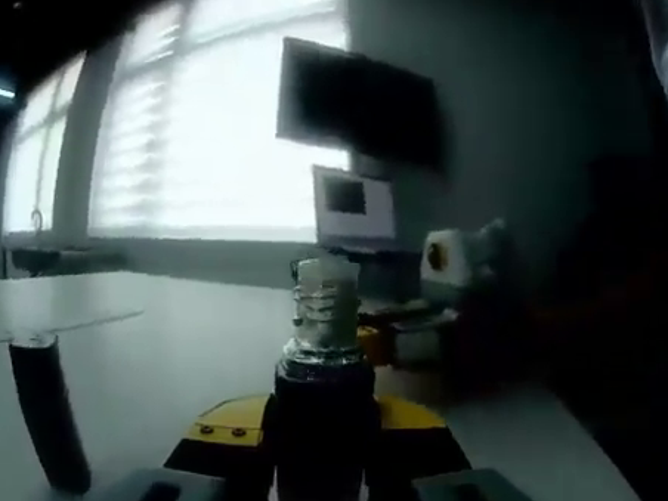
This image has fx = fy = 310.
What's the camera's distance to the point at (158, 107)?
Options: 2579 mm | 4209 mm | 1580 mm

1580 mm

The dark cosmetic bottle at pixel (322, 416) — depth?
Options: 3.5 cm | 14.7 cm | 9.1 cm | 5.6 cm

9.1 cm

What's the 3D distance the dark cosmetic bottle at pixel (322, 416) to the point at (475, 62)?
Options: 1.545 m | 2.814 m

1.545 m

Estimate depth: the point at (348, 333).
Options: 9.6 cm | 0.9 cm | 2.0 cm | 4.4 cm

9.6 cm

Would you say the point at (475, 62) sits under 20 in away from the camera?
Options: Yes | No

No

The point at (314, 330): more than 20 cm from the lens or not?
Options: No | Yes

No

